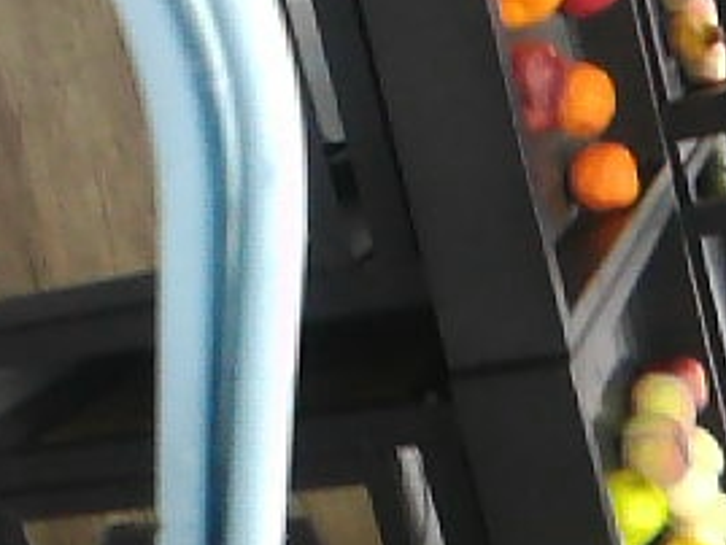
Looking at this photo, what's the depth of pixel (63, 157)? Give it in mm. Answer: Maybe 1273 mm.
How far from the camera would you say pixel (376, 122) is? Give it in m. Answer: I'd estimate 1.110 m.
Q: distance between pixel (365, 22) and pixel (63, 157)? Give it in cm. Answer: I get 36.8 cm.
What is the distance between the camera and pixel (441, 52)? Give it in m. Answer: Maybe 1.047 m.
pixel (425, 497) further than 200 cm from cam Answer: no
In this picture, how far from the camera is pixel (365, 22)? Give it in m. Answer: Roughly 1.066 m.
